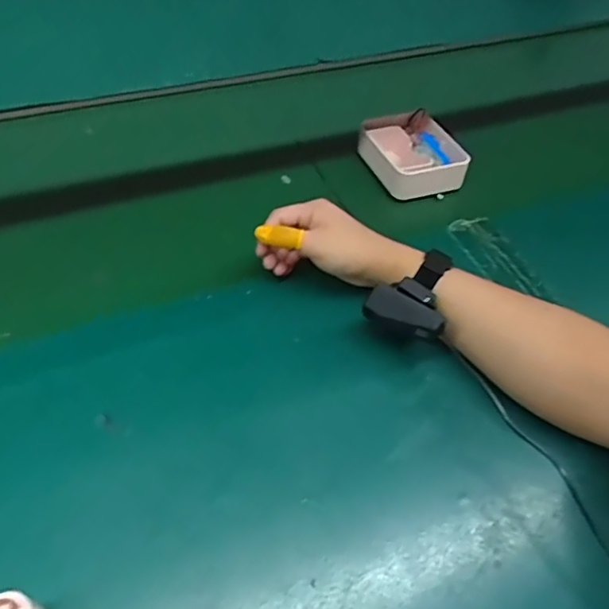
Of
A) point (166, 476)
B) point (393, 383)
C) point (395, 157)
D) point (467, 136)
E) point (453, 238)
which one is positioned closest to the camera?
point (166, 476)

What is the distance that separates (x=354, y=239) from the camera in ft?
1.716

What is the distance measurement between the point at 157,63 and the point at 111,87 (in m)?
0.083

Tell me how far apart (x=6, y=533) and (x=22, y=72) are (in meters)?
0.713

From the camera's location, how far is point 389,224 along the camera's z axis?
2.208 feet

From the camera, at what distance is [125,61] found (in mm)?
886

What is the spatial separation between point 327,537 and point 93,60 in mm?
792

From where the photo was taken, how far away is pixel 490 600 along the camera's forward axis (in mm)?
403

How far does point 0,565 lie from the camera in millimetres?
413

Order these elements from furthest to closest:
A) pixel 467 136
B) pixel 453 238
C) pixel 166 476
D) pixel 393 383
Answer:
1. pixel 467 136
2. pixel 453 238
3. pixel 393 383
4. pixel 166 476

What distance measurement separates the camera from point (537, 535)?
0.424 m

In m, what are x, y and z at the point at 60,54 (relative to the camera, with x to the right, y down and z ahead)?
(-0.371, -0.380, 0.854)

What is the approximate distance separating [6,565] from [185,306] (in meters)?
0.254

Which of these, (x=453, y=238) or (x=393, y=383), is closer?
(x=393, y=383)

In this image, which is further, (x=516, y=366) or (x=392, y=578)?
(x=516, y=366)

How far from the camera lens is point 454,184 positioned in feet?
2.224

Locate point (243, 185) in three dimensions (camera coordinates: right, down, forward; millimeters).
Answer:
(-77, -151, 717)

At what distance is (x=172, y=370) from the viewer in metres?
0.515

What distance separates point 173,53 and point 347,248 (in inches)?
23.26

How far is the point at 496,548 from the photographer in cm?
42.0

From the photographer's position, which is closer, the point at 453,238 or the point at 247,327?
the point at 247,327

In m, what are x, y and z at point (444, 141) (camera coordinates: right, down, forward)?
(0.177, -0.206, 0.708)
